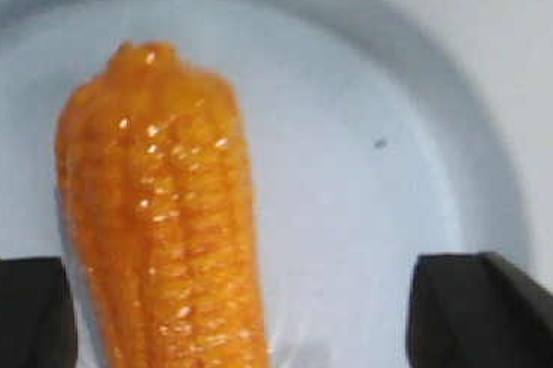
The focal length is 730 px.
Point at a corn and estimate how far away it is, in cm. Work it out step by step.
Position in the image: (154, 173)
Opposite edges: (88, 281), (255, 261)
Size in the image = √((255 - 88)² + (281 - 261)²) = 168 px
True size ≈ 3.7 cm
Depth = focal length × true size / size in the image = 730 × 3.7 / 168 = 16.1 cm
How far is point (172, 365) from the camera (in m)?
0.161
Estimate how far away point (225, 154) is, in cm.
15.6
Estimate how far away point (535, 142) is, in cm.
20.2
